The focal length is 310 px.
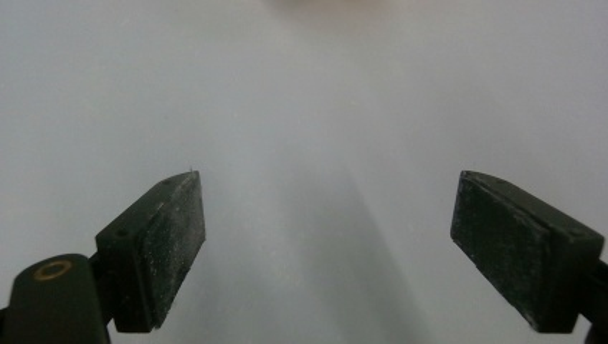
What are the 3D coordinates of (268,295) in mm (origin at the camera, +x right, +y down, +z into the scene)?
(-15, 55, 138)

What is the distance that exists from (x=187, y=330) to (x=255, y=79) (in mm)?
126

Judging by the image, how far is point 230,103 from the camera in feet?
0.541

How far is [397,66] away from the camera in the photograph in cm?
17.2

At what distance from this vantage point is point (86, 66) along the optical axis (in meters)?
0.171

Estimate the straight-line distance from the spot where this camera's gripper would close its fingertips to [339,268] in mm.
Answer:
48

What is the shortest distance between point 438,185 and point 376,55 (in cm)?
8.0

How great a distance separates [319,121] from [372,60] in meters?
0.048

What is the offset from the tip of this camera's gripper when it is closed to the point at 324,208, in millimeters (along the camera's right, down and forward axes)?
(1, 11, 37)

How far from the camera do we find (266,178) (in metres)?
0.154

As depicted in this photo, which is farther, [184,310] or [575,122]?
[575,122]

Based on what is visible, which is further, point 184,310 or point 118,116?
point 118,116

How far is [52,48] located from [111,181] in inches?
3.58

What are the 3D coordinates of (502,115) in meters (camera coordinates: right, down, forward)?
(0.106, -0.030, 0.164)

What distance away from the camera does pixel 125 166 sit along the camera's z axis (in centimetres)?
15.5

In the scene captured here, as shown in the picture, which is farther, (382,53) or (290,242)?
(382,53)

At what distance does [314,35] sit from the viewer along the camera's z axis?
7.01 inches

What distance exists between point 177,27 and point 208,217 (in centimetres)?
11.2

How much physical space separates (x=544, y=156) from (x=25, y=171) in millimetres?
261

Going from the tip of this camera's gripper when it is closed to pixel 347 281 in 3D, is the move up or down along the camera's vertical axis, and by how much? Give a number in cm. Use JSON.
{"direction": "down", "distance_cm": 4.3}

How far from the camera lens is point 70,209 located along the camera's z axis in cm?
14.8

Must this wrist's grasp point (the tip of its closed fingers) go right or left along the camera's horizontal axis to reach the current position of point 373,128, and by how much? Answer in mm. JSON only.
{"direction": "right", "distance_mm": 27}

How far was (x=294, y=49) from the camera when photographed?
0.575ft

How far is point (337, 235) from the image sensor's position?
0.146m

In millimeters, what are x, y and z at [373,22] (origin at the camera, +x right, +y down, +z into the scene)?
(41, -87, 181)
